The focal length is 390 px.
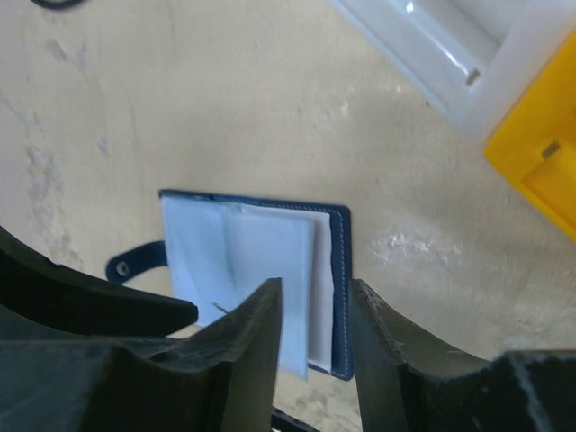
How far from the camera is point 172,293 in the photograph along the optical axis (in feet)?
1.08

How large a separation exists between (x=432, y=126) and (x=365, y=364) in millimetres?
113

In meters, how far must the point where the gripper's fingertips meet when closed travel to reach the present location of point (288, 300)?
0.08

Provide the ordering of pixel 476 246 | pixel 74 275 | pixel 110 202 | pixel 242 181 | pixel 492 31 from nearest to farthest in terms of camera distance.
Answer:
pixel 492 31 < pixel 476 246 < pixel 74 275 < pixel 242 181 < pixel 110 202

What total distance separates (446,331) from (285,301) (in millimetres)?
88

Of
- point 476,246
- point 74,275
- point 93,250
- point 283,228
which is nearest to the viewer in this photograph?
point 476,246

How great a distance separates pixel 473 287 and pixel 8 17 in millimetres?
467

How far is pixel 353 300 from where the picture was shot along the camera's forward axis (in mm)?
119

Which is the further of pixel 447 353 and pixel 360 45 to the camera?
pixel 360 45

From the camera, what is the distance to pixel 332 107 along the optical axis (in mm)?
191

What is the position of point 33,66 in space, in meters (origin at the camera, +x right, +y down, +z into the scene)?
(-0.236, -0.140, 0.383)

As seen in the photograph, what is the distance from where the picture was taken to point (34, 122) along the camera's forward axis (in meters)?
0.41

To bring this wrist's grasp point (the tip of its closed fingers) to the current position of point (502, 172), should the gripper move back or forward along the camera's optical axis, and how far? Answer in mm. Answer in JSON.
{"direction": "back", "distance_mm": 30}

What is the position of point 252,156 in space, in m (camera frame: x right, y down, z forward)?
(-0.020, -0.035, 0.233)

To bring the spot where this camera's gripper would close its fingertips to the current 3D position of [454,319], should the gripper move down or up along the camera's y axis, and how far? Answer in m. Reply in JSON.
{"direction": "down", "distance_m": 0.021}

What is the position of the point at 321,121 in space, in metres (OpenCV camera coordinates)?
(0.017, -0.048, 0.197)

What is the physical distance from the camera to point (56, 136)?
39.0 centimetres

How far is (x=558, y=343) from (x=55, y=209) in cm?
46.2

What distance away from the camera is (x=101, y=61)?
1.020ft

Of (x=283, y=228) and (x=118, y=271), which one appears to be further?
(x=118, y=271)

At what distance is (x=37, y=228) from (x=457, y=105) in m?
0.51

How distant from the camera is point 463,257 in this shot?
0.17m

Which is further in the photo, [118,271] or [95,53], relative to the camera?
[95,53]

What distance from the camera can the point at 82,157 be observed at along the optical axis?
1.206 ft

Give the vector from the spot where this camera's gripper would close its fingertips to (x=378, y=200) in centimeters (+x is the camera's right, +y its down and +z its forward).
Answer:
(3.4, -3.6, 4.0)

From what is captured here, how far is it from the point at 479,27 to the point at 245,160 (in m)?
0.14

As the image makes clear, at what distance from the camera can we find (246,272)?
24.5 centimetres
